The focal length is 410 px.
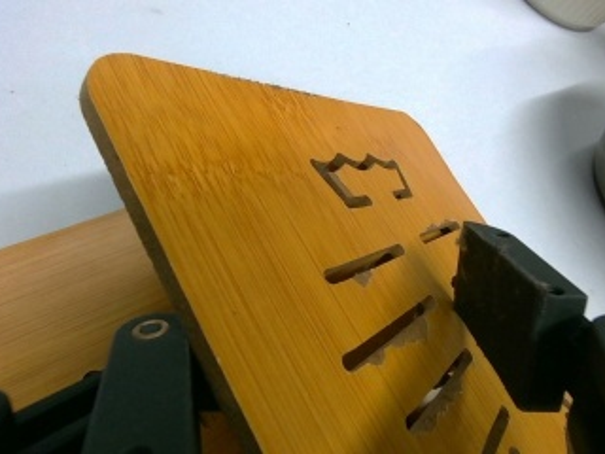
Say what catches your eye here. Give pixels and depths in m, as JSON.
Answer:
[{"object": "top bamboo coaster", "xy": [286, 237], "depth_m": 0.074}]

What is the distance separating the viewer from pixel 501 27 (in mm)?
243

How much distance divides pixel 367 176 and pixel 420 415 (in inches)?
2.18

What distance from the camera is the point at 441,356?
83 millimetres

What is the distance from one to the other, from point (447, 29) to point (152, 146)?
0.21 meters

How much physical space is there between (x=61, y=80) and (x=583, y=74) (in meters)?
0.28

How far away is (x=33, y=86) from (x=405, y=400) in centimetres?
14.5

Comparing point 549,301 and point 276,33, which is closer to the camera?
point 549,301

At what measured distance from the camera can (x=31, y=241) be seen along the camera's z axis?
4.37 inches

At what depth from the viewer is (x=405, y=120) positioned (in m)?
0.16

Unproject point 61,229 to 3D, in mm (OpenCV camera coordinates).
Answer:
(-65, 1, 115)

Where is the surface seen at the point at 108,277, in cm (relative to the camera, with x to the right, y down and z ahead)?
(-5.1, 1.3, 11.1)

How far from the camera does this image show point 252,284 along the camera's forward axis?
0.07 meters

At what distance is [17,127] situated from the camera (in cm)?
12.9

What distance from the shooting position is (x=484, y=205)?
0.17 m

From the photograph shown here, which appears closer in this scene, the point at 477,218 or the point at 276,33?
the point at 477,218

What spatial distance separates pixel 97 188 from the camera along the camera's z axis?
12.8 centimetres

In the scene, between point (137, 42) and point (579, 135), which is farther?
point (579, 135)
